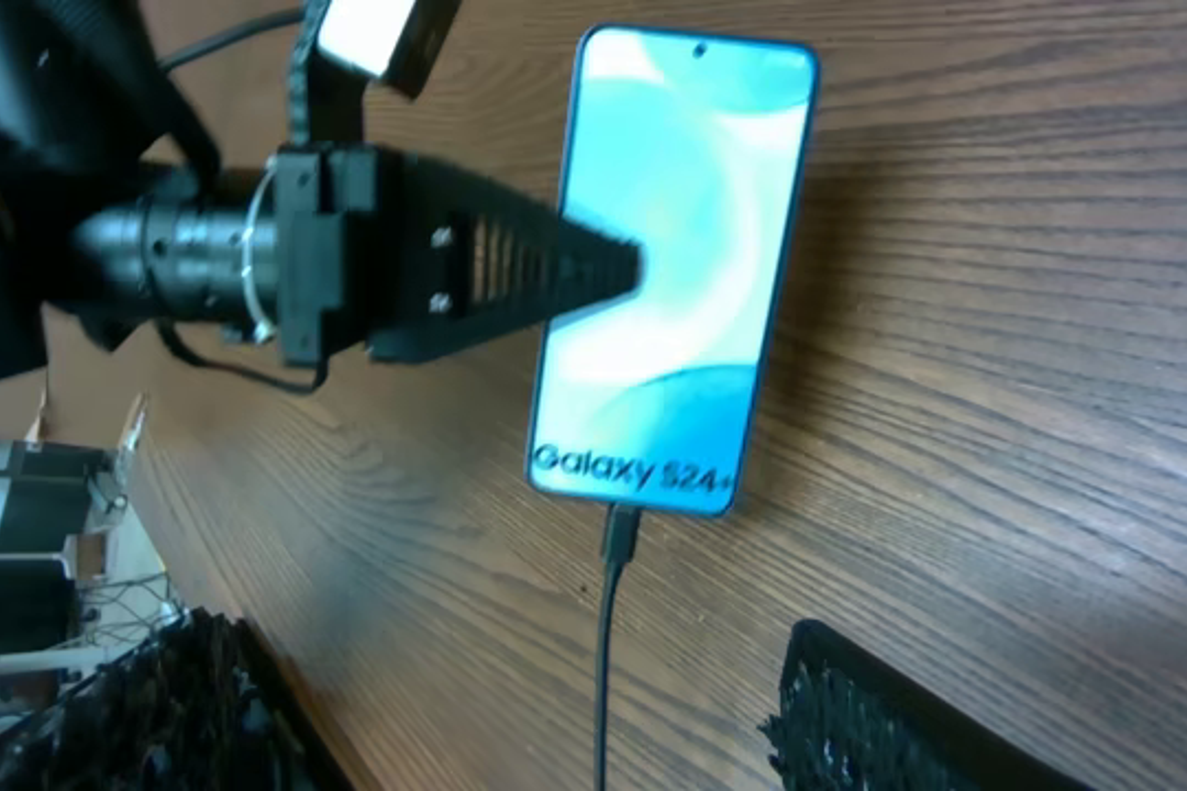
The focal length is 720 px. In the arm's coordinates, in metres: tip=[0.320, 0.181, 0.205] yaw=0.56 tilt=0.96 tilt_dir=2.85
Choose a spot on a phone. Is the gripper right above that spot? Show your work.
Phone: pixel (691, 99)
Spot straight below the gripper: (942, 600)
Error right in the picture ≈ -0.025 m
Error up in the picture ≈ 0.152 m
Picture right, in the arm's axes = (cos(yaw), sin(yaw)) = (cos(0.56), sin(0.56)) = (0.847, 0.531)
Picture up, in the arm's axes = (-sin(yaw), cos(yaw)) = (-0.531, 0.847)
Move = error right × picture right + error up × picture up = -0.025 × (0.847, 0.531) + 0.152 × (-0.531, 0.847) = (-0.102, 0.115) m
Target = tip + move = (0.320, 0.181) + (-0.102, 0.115) = (0.218, 0.296) m
Distance to move = √((-0.102)² + 0.115²) = 0.154 m
Lined up (within 0.02 m)? 0.154 ≥ 0.02, so no
